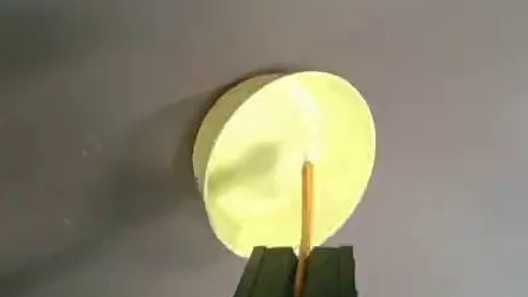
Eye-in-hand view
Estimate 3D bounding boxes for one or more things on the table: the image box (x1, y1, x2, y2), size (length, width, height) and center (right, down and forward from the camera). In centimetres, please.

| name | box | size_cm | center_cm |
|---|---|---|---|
| yellow bowl | [193, 72, 375, 257] | [11.5, 11.1, 4.4] | [0.9, 0.6, 28.8] |

